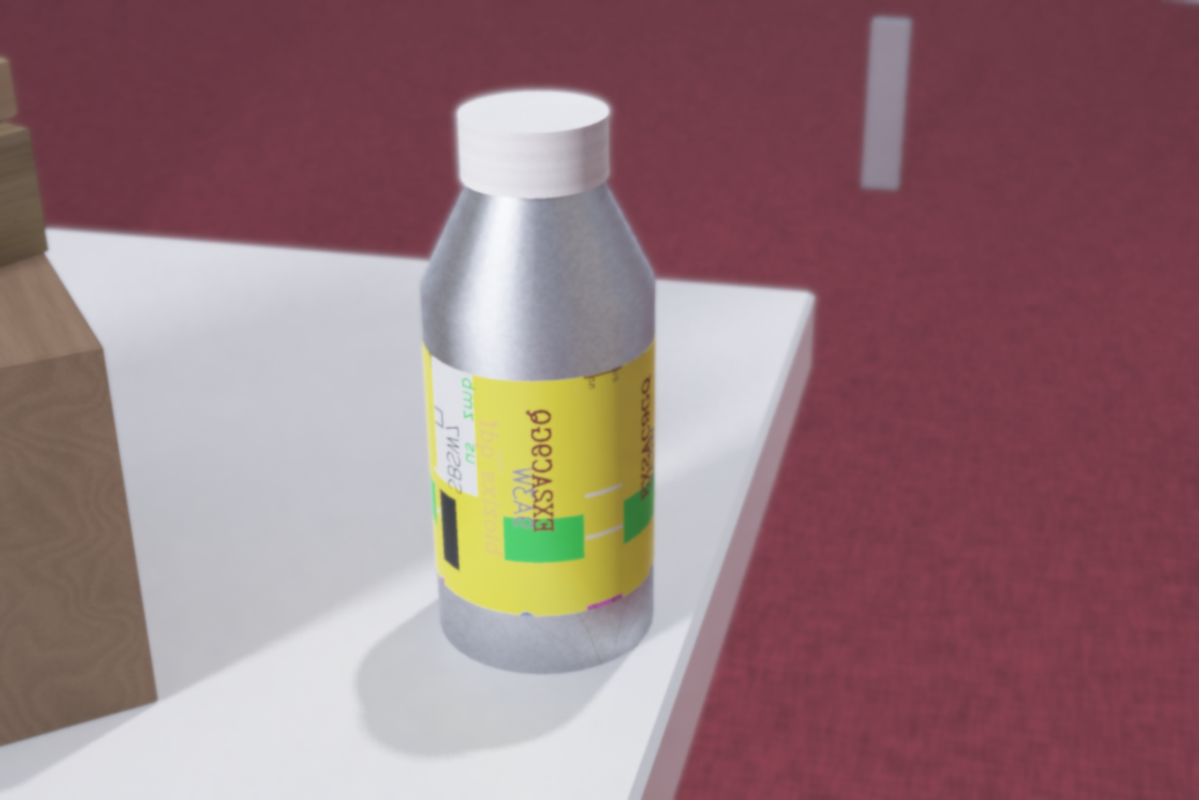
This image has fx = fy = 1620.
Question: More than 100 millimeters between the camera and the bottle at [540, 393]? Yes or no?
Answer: yes

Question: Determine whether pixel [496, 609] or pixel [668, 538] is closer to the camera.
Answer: pixel [496, 609]

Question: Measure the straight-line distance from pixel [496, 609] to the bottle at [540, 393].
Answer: about 53 millimeters

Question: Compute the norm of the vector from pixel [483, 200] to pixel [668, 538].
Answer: about 117 millimeters

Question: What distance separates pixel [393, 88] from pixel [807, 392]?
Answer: about 1811 millimeters

